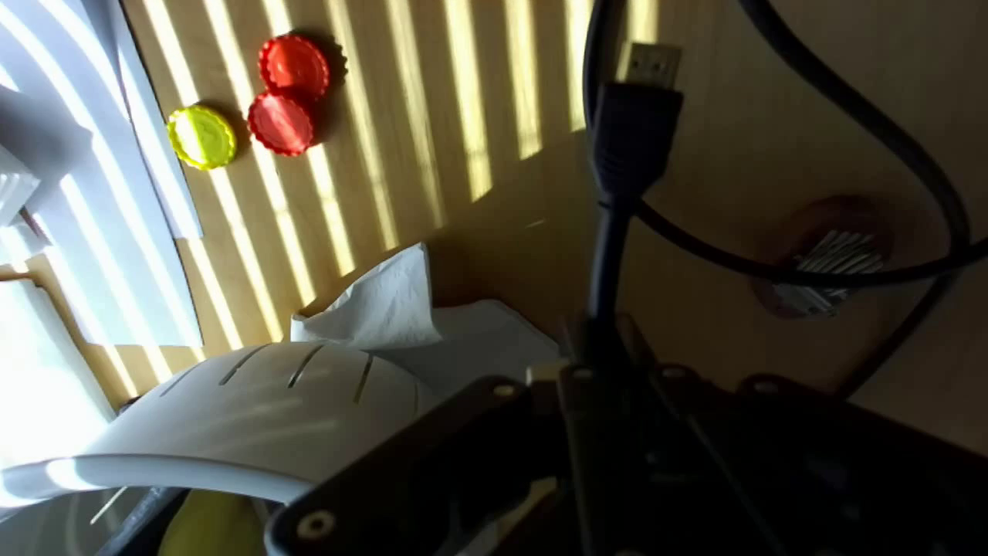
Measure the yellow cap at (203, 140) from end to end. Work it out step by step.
Real size ~ 3.0 cm
Opposite edges: (193, 105), (211, 168)
Size in pixels = sqrt((211 - 193)**2 + (168 - 105)**2) = 66 px
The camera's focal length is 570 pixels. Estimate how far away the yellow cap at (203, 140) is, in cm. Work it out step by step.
Depth = focal length * real size / size in pixels = 570 * 3.0 / 66 = 25.9 cm
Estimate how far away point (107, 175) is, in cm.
29.2
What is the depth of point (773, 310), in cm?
30.4
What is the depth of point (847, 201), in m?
0.285
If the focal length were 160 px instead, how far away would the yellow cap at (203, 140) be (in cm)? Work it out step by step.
Depth = focal length * real size / size in pixels = 160 * 3.0 / 66 = 7.3 cm
